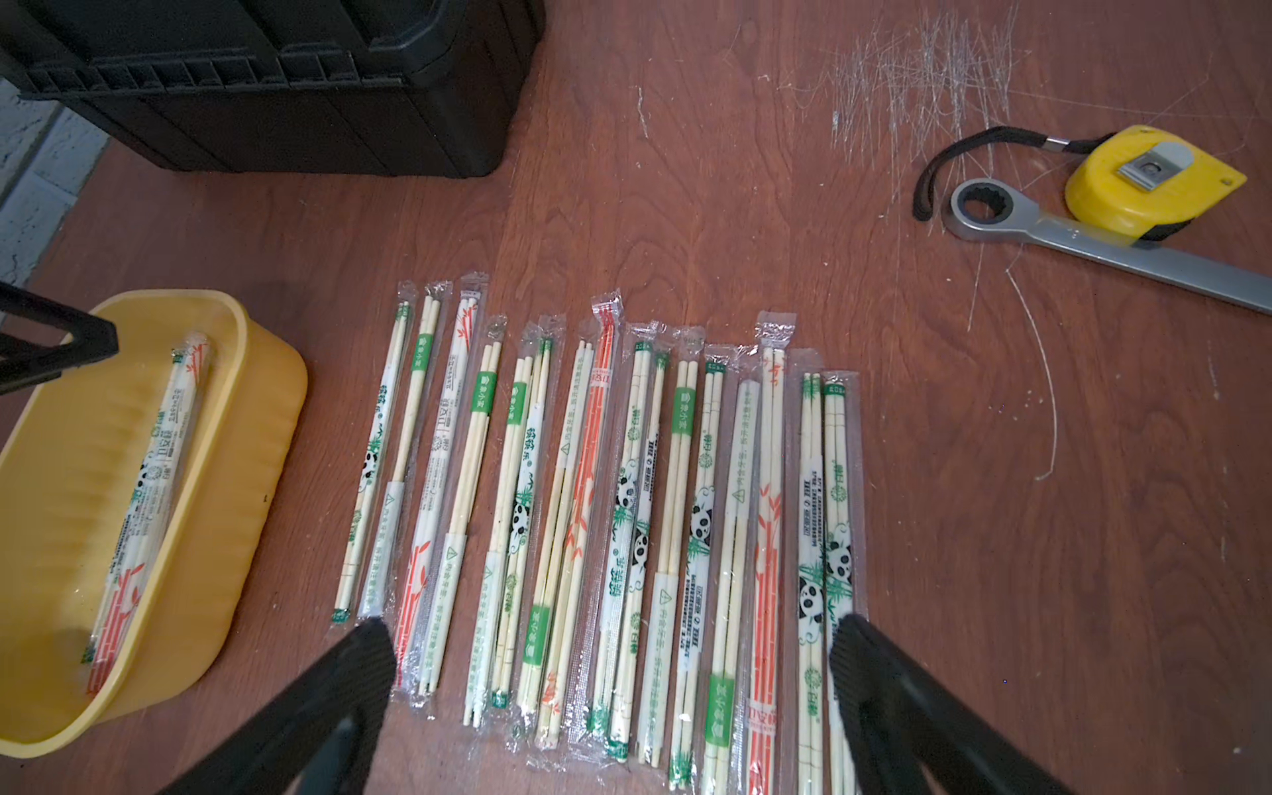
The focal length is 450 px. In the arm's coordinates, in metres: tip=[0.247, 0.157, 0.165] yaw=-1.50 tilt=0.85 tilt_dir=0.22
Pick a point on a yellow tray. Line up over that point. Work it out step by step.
Yellow tray: pixel (254, 368)
Spot straight below the gripper: (671, 609)
Gap right in the picture ≈ -0.254 m
Gap up in the picture ≈ 0.127 m
Picture right, in the arm's axes = (cos(yaw), sin(yaw)) = (cos(-1.50), sin(-1.50)) = (0.071, -0.997)
Picture up, in the arm's axes = (-sin(yaw), cos(yaw)) = (0.997, 0.071)
Move = gap right * picture right + gap up * picture up = -0.254 * (0.071, -0.997) + 0.127 * (0.997, 0.071) = (0.109, 0.262) m
Goal = tip + move = (0.247, 0.157) + (0.109, 0.262) = (0.356, 0.419) m
Distance to move = sqrt(0.109^2 + 0.262^2) = 0.284 m
Lined up before moving (within 0.02 m)? 0.284 >= 0.02, so no
